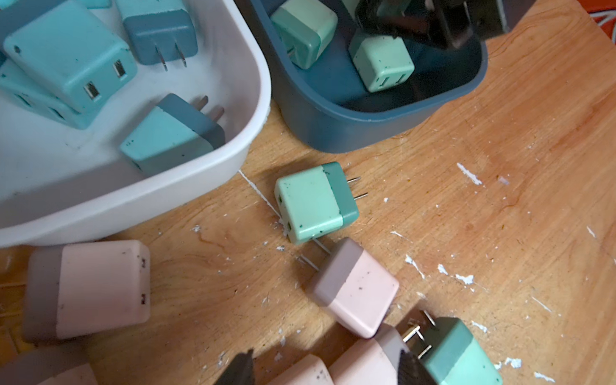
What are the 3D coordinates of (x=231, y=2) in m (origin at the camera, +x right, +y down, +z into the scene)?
(-0.042, -0.099, 0.166)

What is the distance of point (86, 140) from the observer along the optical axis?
18.5cm

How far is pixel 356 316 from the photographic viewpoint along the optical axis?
0.163 meters

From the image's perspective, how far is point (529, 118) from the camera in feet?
0.973

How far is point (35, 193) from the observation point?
169 mm

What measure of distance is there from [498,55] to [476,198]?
0.183m

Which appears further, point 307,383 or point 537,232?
point 537,232

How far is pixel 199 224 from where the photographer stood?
18.7cm

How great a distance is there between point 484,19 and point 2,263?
0.271 m

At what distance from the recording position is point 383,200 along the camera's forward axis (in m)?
0.223

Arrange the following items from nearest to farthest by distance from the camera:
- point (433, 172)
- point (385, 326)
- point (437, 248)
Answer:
point (385, 326)
point (437, 248)
point (433, 172)

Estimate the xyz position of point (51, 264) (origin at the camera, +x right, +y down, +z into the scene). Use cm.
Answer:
(-12.1, 3.2, 13.9)

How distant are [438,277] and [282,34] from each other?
0.699 feet

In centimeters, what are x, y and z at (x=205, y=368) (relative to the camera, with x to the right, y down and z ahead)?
(-5.7, 9.3, 16.0)

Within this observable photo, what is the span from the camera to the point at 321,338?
0.178 m

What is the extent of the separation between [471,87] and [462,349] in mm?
161

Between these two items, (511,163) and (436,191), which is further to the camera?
(511,163)

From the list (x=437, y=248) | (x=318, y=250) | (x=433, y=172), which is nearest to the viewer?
(x=318, y=250)

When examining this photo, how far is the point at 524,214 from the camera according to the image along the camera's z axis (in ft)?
0.821

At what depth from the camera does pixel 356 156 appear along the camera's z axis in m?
0.231

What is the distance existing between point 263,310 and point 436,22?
18.8 centimetres

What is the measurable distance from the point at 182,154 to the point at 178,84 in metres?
0.069

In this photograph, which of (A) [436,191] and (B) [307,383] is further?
(A) [436,191]
